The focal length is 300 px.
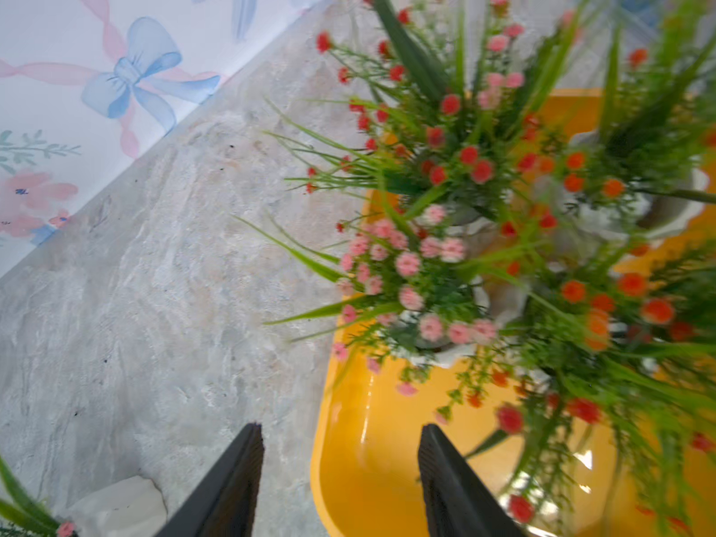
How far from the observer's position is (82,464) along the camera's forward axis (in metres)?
0.387

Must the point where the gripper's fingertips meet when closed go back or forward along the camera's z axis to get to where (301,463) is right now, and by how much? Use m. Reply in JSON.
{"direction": "forward", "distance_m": 0.221}

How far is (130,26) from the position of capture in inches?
12.92

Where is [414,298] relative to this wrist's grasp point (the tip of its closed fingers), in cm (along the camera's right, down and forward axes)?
(3.1, -3.6, 6.0)

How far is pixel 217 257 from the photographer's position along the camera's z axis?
15.64 inches

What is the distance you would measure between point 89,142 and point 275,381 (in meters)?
0.392

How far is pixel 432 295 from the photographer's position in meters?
0.159

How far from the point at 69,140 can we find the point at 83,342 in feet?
0.872

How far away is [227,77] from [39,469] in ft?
1.891

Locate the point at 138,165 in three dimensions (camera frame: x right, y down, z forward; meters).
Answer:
(-0.333, -0.146, 0.445)

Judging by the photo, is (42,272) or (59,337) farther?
(42,272)

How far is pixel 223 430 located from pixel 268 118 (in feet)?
1.264

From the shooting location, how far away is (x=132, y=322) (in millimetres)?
414

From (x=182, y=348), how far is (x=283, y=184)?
238 millimetres

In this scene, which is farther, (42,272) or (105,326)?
(42,272)

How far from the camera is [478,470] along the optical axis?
0.278m

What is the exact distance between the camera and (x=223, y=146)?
0.441 metres

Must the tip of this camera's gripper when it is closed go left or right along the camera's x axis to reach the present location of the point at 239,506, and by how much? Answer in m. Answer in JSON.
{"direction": "left", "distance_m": 0.027}

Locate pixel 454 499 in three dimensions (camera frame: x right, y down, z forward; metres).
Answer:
(0.021, 0.047, 0.067)

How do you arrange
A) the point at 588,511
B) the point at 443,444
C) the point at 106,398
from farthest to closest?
the point at 106,398 > the point at 588,511 > the point at 443,444

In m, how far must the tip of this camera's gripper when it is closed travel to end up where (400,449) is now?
0.236

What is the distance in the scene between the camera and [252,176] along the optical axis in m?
0.411

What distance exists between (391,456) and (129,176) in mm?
513

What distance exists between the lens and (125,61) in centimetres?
35.0

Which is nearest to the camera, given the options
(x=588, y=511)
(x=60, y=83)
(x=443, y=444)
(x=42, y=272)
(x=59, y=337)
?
(x=443, y=444)

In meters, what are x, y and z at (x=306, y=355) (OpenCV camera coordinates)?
(-0.059, 0.091, 0.337)

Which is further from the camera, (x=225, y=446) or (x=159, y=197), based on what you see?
(x=159, y=197)
